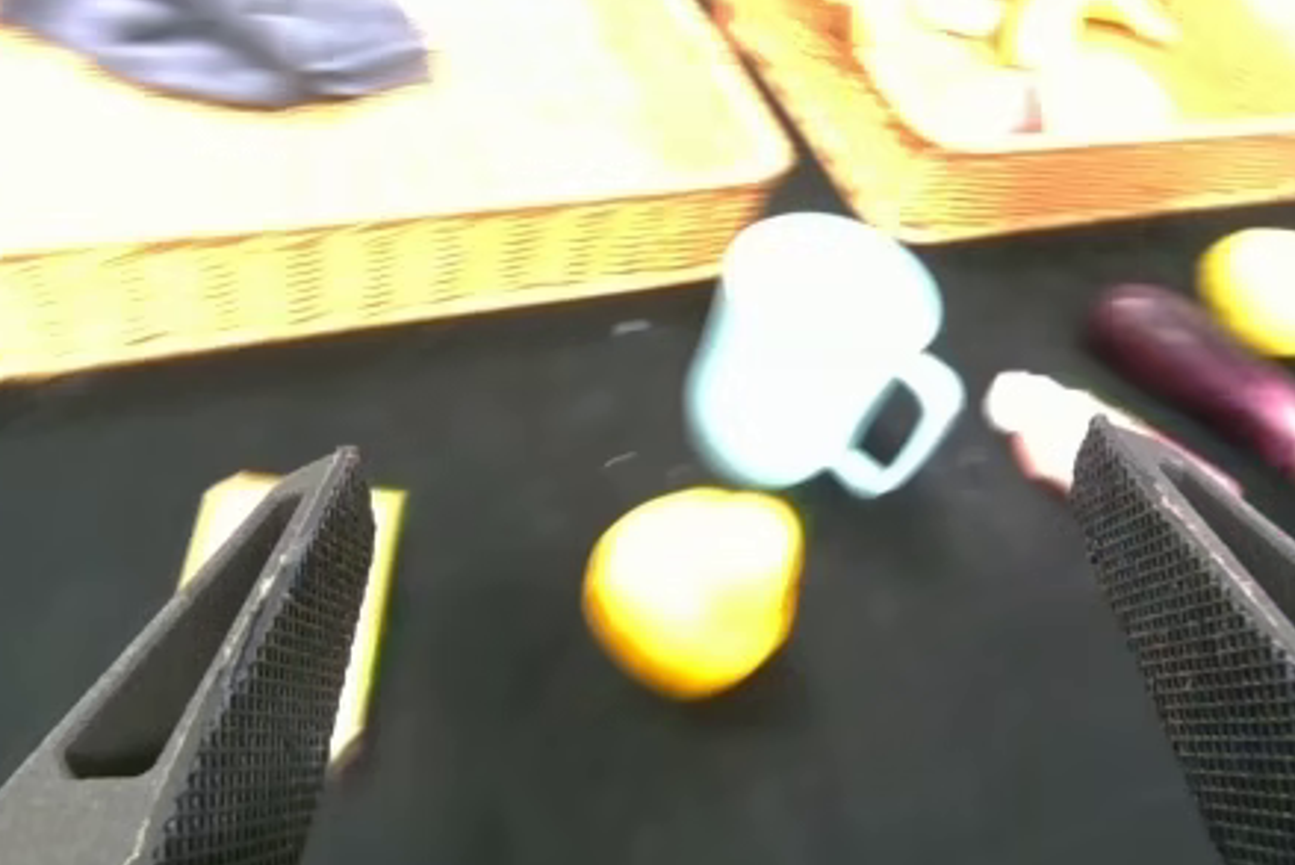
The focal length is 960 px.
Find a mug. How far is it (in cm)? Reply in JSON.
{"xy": [824, 314], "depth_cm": 40.7}
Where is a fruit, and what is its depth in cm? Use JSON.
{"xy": [694, 571], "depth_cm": 31.7}
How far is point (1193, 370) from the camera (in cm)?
50.0
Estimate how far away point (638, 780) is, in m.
0.335
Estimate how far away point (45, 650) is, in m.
0.314
